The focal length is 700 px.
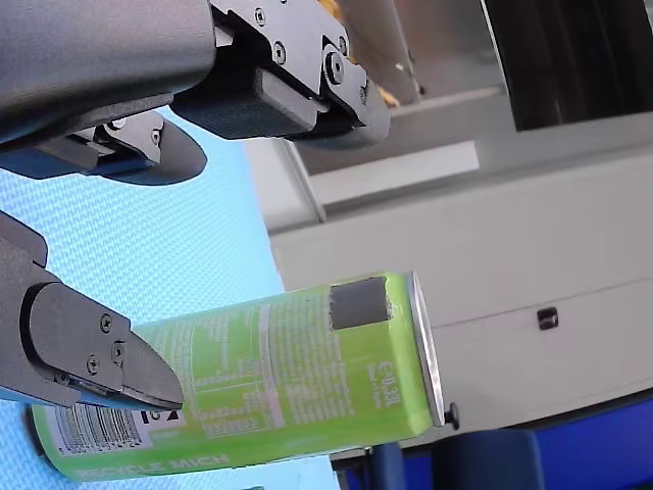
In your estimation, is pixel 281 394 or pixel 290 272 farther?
pixel 290 272

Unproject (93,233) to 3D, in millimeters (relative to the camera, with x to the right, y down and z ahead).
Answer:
(-86, -22, 312)

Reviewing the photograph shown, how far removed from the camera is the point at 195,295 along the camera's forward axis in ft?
1.403

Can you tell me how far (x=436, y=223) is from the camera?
234.1 centimetres

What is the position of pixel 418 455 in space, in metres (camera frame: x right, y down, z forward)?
(0.510, 0.632, 2.375)

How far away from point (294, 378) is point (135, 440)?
0.193ft

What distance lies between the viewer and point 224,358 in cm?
21.1

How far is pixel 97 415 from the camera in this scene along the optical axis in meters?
0.219

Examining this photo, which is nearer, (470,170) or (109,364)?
(109,364)

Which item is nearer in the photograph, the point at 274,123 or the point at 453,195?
the point at 274,123

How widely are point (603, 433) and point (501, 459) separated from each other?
0.475m

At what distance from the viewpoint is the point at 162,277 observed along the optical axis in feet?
1.254

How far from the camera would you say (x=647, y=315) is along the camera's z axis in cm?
218.4

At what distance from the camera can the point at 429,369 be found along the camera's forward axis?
0.660 feet

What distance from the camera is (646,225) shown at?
2152 millimetres

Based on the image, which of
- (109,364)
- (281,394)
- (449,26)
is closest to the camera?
(109,364)

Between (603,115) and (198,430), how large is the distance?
249.1 centimetres

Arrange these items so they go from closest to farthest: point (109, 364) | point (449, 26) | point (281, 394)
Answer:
point (109, 364)
point (281, 394)
point (449, 26)

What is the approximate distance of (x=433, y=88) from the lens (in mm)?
2354

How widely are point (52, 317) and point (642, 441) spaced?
103.76 inches

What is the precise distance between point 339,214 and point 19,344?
8.130 ft

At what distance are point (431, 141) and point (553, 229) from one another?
22.52 inches

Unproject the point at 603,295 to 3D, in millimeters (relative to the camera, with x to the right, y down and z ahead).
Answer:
(1176, 55, 2223)
